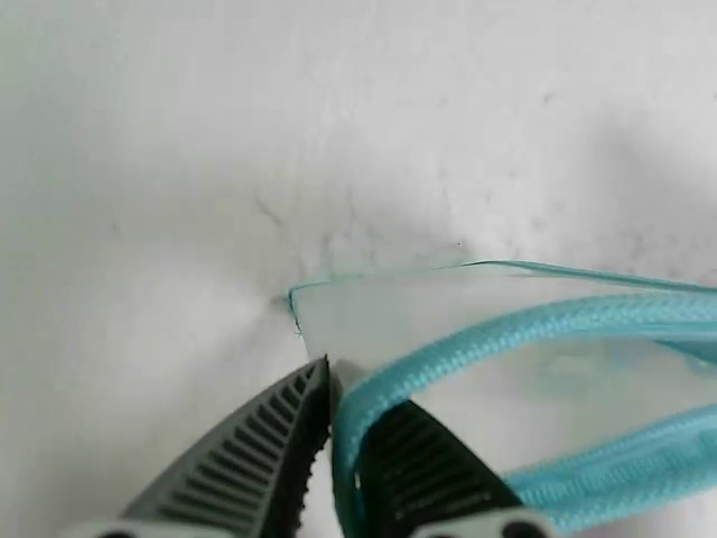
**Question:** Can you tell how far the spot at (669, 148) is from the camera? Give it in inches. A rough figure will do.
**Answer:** Roughly 13 in.

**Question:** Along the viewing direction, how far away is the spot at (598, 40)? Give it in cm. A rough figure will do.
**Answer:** I'd say 33 cm.

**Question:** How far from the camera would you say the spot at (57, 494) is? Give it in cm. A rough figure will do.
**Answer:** 27 cm or so.

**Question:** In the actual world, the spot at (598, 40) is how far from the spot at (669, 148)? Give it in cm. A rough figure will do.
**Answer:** Best guess: 8 cm.

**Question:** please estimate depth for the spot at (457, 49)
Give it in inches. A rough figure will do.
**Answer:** Approximately 13 in.

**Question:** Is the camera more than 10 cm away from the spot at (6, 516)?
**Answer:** Yep

